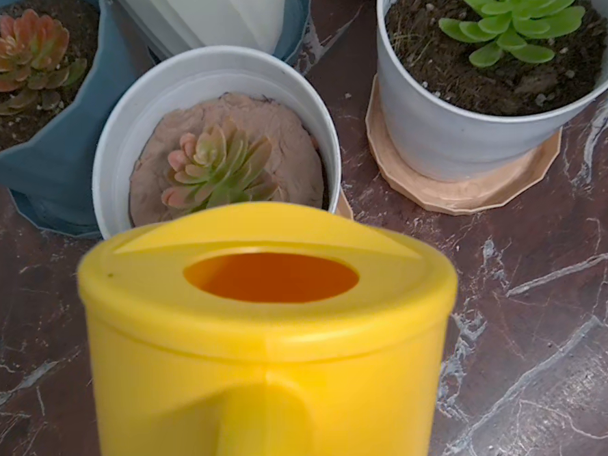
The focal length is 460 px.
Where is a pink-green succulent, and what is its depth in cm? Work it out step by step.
Pixel: (218, 166)
Edge pixels: (169, 174), (270, 156)
Size in the image = √((270 − 169)² + (174 − 156)²) = 103 px
Physical size ≈ 5.7 cm
Distance = focal length × physical size / size in the image = 460 × 5.7 / 103 = 25.5 cm
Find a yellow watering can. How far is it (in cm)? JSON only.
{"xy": [265, 381], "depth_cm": 8.2}
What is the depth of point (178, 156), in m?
0.248
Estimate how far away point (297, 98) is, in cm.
25.0
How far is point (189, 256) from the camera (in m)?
0.120
